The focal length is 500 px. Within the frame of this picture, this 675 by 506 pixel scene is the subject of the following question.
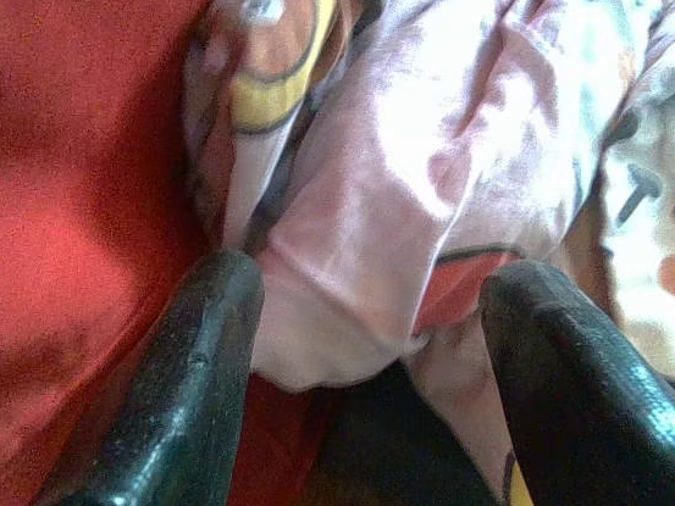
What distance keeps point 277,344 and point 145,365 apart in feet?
0.406

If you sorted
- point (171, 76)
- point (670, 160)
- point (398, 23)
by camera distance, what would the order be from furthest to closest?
point (670, 160) > point (398, 23) > point (171, 76)

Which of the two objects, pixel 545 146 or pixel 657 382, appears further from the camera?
pixel 545 146

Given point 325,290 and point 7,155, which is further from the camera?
point 325,290

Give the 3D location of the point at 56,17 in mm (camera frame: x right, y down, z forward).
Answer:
(-58, -49, 101)

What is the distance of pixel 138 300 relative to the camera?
0.523 feet

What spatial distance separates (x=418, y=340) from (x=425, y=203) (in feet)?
0.242

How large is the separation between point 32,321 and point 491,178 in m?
0.157

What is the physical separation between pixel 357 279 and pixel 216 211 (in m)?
0.058

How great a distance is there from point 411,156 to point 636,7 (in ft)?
0.601

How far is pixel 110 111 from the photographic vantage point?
0.419 feet

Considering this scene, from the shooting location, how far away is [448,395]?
0.260 meters

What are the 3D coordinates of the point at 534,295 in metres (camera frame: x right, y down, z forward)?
(0.034, 0.007, 0.085)

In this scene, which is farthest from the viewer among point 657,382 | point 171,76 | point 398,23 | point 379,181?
point 398,23

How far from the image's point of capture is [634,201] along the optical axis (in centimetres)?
22.2

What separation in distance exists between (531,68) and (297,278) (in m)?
0.132

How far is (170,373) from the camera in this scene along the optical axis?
6.2 centimetres

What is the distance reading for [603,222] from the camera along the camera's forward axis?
22.0cm

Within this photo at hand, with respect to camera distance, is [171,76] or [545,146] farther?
[545,146]

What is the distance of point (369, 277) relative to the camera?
0.178 meters

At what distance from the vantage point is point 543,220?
0.204 meters

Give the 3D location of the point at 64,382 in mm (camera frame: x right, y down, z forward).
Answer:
(-81, 38, 144)

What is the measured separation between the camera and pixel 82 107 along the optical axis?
4.66 inches
